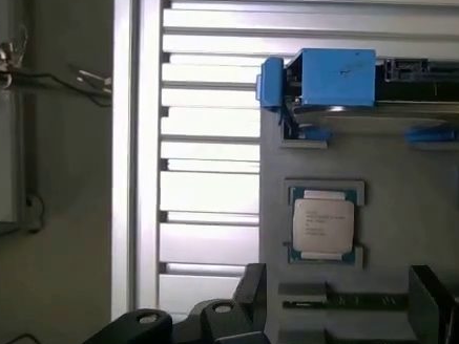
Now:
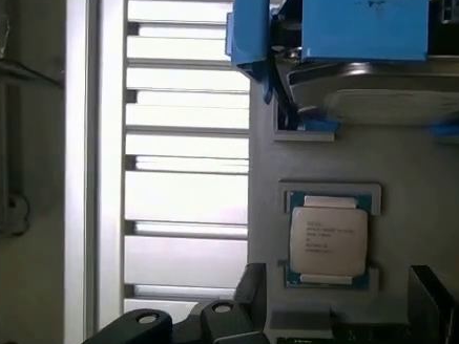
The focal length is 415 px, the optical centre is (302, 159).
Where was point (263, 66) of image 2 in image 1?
[278, 107]
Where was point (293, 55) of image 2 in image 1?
[297, 100]
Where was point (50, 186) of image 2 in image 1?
[65, 186]
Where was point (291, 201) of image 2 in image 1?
[294, 195]
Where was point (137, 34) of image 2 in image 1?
[169, 61]
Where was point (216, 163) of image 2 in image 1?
[234, 164]
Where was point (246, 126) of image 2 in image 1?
[258, 135]
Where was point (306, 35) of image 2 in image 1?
[304, 90]
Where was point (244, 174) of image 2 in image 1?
[256, 173]
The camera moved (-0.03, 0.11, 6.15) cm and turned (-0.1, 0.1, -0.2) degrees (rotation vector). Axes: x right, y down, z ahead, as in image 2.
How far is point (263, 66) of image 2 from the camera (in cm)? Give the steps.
Same point in image 1: (278, 107)
Lens distortion: small
With the camera's turn undone = (278, 107) rotated by (0.1, -0.1, 0.2) degrees = (277, 106)
Parallax in y = 106 − 66 = 40 px
Pixels from centre = 106 − 159 = -53 px
Depth = (focal length × move down − pixels from centre × move ahead) / parallax = (415 × 0.11 − (-53) × 6.15) / 40 = (45.65 − (-325.95)) / 40 = 371.6 / 40 = 9.3 cm
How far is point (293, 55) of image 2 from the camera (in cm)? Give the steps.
Same point in image 1: (297, 100)
Lens distortion: small
With the camera's turn undone = (297, 100) rotated by (0.1, -0.1, 0.2) degrees = (296, 99)
Parallax in y = 99 − 55 = 44 px
Pixels from centre = 99 − 159 = -60 px
Depth = (focal length × move down − pixels from centre × move ahead) / parallax = (415 × 0.11 − (-60) × 6.15) / 44 = (45.65 − (-369)) / 44 = 414.65 / 44 = 9.4 cm
